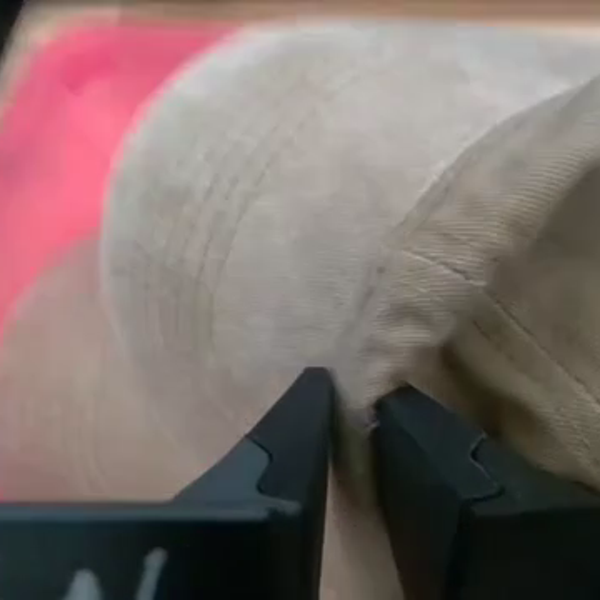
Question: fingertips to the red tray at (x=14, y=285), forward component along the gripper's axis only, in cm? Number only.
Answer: 10.2

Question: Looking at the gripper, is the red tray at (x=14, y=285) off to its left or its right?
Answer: left

